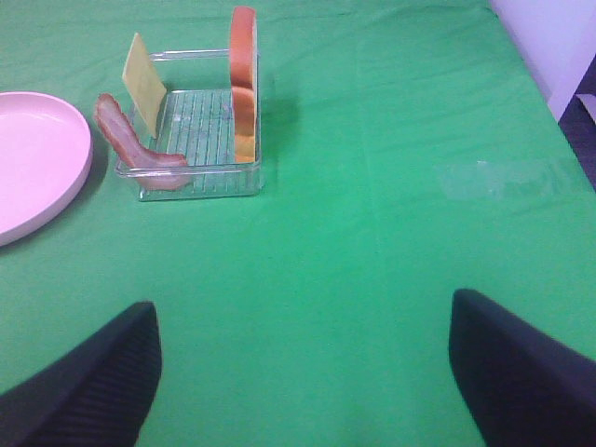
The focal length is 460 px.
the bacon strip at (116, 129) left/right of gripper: left
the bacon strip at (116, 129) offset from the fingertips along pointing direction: 0.326 m
